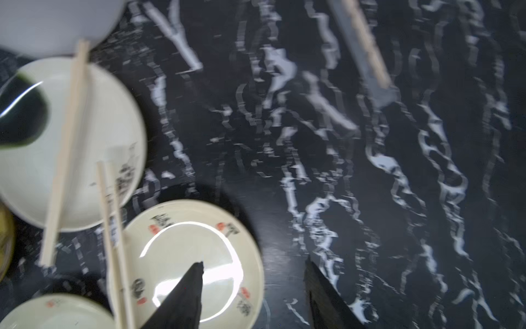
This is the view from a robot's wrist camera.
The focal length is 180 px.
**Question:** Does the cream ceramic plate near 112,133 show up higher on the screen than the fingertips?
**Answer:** Yes.

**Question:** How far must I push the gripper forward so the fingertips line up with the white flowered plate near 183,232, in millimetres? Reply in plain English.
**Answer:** Looking down the gripper's axis, the fingertips are behind the white flowered plate near 183,232 by 79 millimetres.

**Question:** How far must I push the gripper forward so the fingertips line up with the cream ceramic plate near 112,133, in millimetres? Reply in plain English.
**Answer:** Looking down the gripper's axis, the fingertips are behind the cream ceramic plate near 112,133 by 114 millimetres.

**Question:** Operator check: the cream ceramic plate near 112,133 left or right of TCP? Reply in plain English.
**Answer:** The lateral correction needed for the cream ceramic plate near 112,133 is to the left.

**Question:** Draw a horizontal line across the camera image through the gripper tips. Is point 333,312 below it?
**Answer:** Yes.

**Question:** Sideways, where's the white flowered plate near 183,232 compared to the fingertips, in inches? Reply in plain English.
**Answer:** The horizontal offset in the image from the tool tip to the white flowered plate near 183,232 is 3.1 inches to the left.

